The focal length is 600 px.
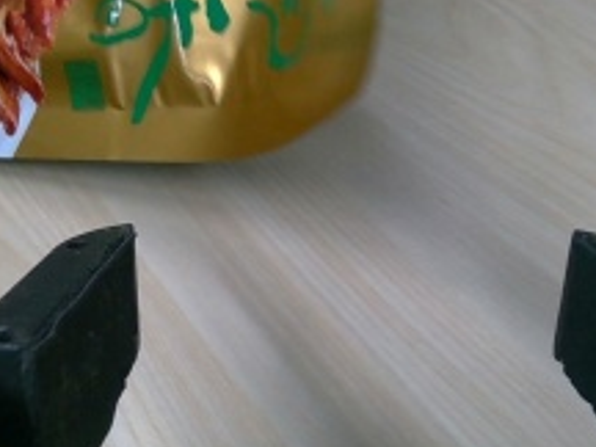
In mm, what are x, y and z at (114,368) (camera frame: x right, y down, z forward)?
(-25, 20, 82)

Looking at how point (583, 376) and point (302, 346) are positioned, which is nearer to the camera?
point (583, 376)

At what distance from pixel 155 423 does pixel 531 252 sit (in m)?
0.108

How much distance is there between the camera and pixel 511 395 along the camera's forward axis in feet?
0.470

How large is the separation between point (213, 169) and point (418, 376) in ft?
0.295

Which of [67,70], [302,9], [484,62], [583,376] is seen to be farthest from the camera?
[484,62]

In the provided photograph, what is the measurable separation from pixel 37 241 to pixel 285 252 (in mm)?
79

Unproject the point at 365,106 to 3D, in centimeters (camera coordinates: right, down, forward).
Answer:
(2.2, -3.9, 19.8)

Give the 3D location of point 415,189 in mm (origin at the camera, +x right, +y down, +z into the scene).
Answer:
(35, -10, 178)

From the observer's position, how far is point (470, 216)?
171 mm

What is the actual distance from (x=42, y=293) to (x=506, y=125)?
15.4 centimetres

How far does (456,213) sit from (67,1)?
0.414 feet

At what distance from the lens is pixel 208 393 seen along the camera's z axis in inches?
6.02

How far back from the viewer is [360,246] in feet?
0.558

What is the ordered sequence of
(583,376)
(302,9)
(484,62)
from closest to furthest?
(583,376) < (302,9) < (484,62)

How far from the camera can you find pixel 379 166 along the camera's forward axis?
184 millimetres

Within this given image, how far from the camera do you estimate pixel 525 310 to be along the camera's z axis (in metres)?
0.154

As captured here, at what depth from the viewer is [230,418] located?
0.488 ft

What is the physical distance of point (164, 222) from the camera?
18.3 cm

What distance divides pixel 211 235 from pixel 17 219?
0.066m

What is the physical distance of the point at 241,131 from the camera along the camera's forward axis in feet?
0.515

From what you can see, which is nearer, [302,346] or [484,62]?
[302,346]

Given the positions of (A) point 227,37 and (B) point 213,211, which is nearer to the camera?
(A) point 227,37
